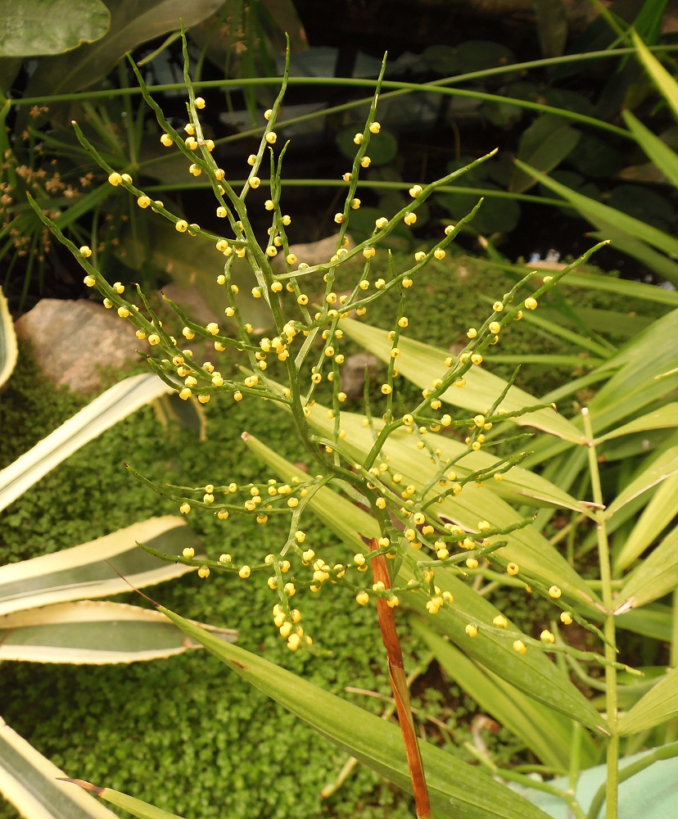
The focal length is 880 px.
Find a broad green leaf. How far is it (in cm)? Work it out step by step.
Pixel: (449, 617)
Edges: (246, 438), (597, 726)
Size in pixels = √((597 − 246)² + (726 − 438)²) = 454 px
Physical size ≈ 24.3 cm
Depth = focal length × physical size ÷ size in pixels = 880 × 24.3 ÷ 454 = 47.1 cm
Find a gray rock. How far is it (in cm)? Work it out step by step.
Pixel: (76, 341)
Edges: (15, 325), (137, 356)
Size in pixels = √((137 − 15)² + (356 − 325)²) = 126 px
Physical size ≈ 14.8 cm
Depth = focal length × physical size ÷ size in pixels = 880 × 14.8 ÷ 126 = 103.4 cm
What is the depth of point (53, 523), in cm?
86.4
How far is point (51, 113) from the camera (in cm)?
102.9
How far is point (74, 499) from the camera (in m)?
0.88
